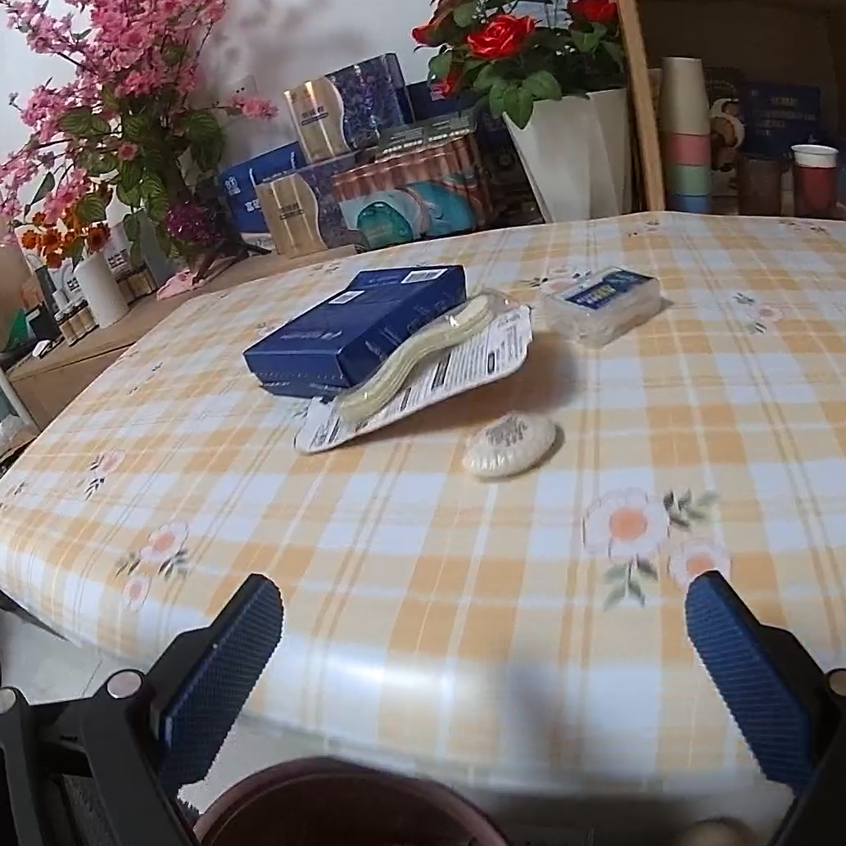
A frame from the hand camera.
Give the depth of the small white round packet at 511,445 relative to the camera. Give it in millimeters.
252 mm.

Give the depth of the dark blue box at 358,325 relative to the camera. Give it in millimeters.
332 mm.

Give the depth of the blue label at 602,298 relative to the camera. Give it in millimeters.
332 mm.

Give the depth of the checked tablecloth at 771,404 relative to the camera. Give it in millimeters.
254 mm.

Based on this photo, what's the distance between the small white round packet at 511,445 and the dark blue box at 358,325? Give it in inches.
5.9 in.

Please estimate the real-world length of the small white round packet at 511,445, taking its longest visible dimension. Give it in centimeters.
5.3 cm.

